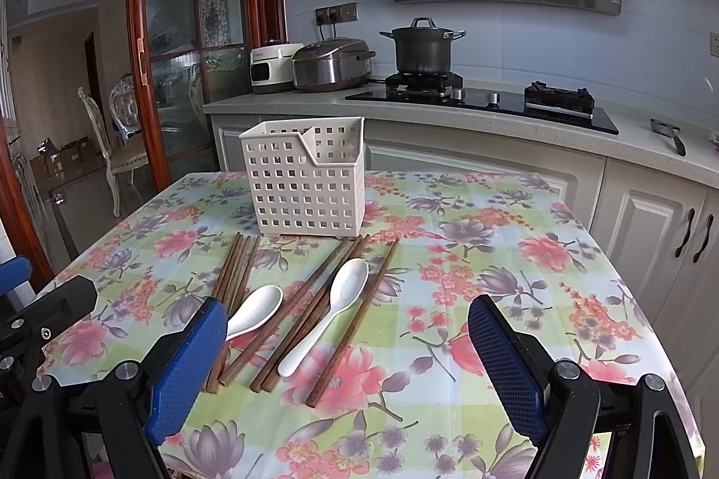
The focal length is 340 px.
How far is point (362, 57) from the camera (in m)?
1.290
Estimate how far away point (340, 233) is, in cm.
44.5
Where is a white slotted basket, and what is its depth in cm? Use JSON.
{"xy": [305, 167], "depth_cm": 40.8}
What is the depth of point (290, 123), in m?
0.467
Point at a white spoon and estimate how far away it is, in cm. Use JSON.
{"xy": [350, 280], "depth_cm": 35.1}
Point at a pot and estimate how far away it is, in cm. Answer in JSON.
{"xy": [423, 48], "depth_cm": 95.8}
